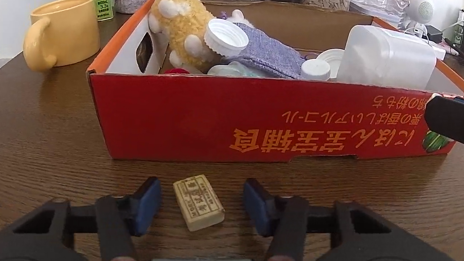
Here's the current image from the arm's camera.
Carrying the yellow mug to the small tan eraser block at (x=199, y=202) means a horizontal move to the right in the frame.
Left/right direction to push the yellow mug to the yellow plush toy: right.
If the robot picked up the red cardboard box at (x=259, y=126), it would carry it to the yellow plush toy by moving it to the left in the frame.
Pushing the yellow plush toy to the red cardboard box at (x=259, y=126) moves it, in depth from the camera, closer
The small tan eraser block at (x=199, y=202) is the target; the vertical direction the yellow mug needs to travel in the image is down.
